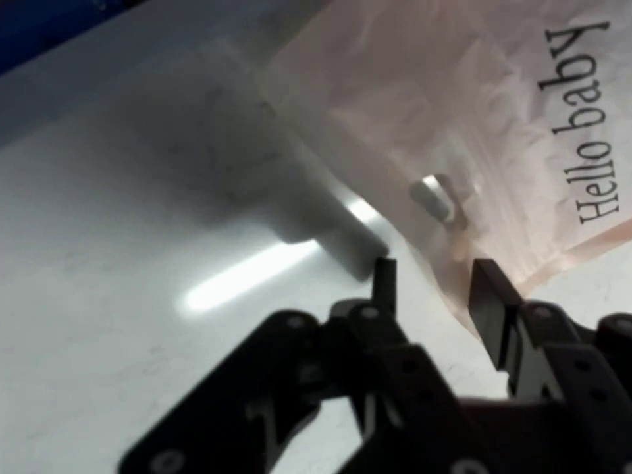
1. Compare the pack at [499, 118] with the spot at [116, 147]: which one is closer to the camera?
The spot at [116, 147], it seems.
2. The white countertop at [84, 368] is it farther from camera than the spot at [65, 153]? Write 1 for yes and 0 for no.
1
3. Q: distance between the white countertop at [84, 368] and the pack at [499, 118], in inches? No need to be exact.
That's roughly 6 inches.
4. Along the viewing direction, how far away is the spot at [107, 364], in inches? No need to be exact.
I'd say 6 inches.
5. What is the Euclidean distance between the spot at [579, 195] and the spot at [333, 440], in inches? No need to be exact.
Somewhere around 7 inches.
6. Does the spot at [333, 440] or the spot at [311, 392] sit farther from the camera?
The farther one is the spot at [333, 440].
